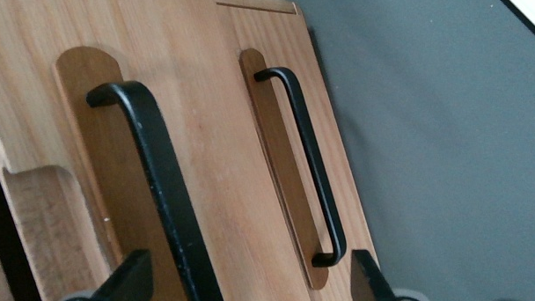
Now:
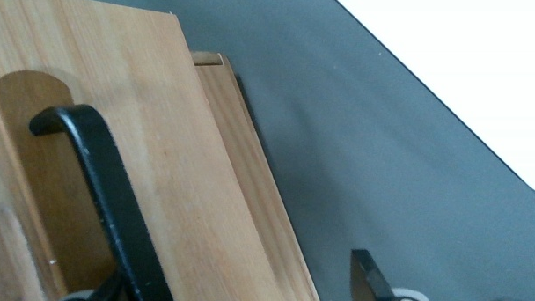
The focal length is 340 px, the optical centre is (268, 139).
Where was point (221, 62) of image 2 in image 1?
[295, 13]
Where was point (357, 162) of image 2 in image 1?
[445, 128]
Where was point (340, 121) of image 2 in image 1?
[430, 81]
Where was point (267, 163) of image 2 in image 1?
[337, 125]
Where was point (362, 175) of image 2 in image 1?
[448, 143]
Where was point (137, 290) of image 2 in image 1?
on the gripper
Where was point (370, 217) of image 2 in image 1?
[452, 189]
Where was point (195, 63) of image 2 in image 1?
[274, 10]
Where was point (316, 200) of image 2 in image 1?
[389, 167]
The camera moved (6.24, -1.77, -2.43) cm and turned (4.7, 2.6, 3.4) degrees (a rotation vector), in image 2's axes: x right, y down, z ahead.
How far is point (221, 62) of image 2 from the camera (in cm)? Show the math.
Same point in image 1: (295, 13)
Lens distortion: small
Without the rotation = (295, 13) rotated by (-4.7, -2.6, -3.4) degrees = (273, 43)
Shift in x = 273 - 221 = 52 px
Pixels from centre = 273 - 268 = 5 px
Depth = (focal length × move right - pixels from centre × move ahead) / shift = (340 × 6.24 - 5 × (-2.43)) / 52 = (2121.6 - (-12.15)) / 52 = 2133.75 / 52 = 41.0 cm
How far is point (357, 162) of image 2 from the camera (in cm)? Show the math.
Same point in image 1: (445, 128)
Lens distortion: small
Without the rotation = (445, 128) rotated by (-4.7, -2.6, -3.4) degrees = (426, 146)
Shift in x = 426 - 357 = 69 px
Pixels from centre = 426 - 268 = 158 px
Depth = (focal length × move right - pixels from centre × move ahead) / shift = (340 × 6.24 - 158 × (-2.43)) / 69 = (2121.6 - (-383.94)) / 69 = 2505.54 / 69 = 36.3 cm
